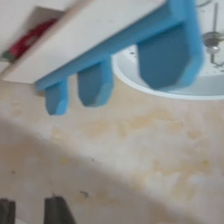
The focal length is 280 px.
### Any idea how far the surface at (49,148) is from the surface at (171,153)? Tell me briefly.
The distance is about 9 cm.

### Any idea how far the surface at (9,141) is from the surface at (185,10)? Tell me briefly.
The distance is about 11 cm.

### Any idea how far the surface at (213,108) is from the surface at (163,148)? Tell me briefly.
The distance is about 6 cm.

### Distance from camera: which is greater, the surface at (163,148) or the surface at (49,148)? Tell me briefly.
I'd go with the surface at (163,148).

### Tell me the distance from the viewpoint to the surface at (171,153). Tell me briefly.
Looks like 22 cm.

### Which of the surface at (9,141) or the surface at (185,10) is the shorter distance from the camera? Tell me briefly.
Should be the surface at (185,10).

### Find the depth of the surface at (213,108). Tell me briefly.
25 cm, roughly.

